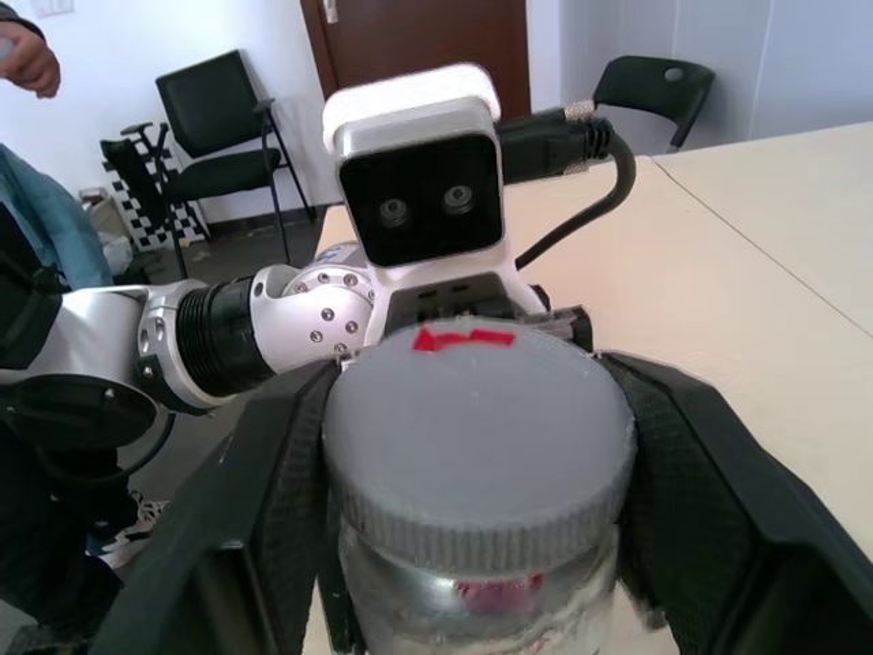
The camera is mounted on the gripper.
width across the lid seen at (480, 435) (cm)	4.3
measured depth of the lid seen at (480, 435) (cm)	7.6
